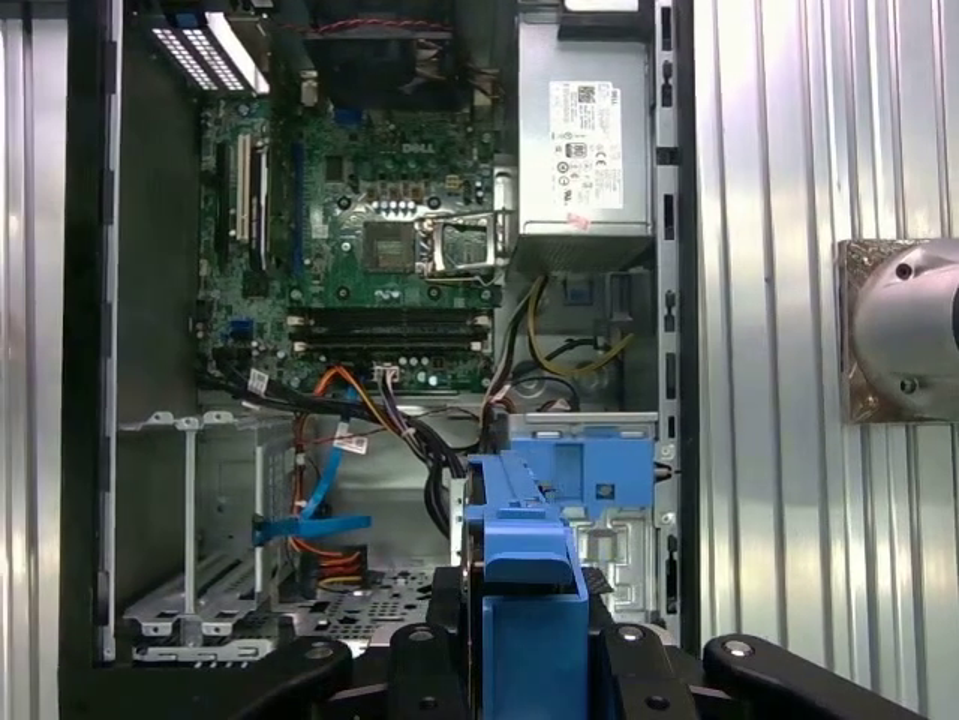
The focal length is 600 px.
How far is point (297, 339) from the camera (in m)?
0.473
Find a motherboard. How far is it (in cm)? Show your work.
Position in the image: (345, 218)
Opposite edges: (202, 235), (489, 247)
Size in the image = sqrt((489 - 202)^2 + (247 - 235)^2) = 287 px
Physical size ≈ 23.7 cm
Distance from the camera = focal length * physical size / size in the image = 600 * 23.7 / 287 = 49.5 cm
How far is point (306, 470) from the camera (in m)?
0.443
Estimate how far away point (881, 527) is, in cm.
51.1
